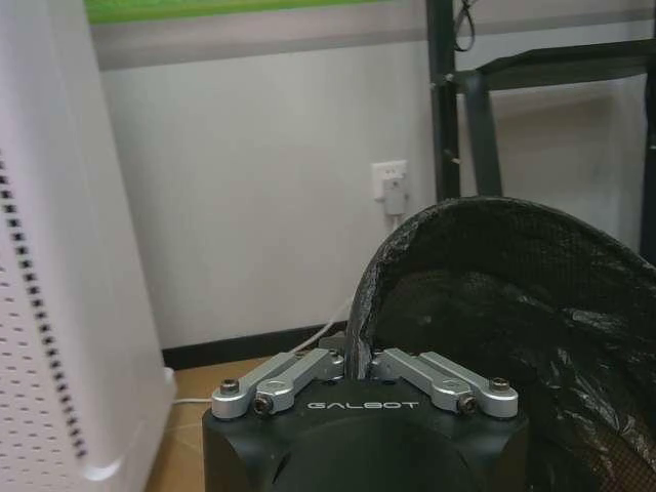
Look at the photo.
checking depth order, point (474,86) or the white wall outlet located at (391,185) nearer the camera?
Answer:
point (474,86)
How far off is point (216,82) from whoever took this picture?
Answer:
849 millimetres
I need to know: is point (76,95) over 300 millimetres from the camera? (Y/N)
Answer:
Y
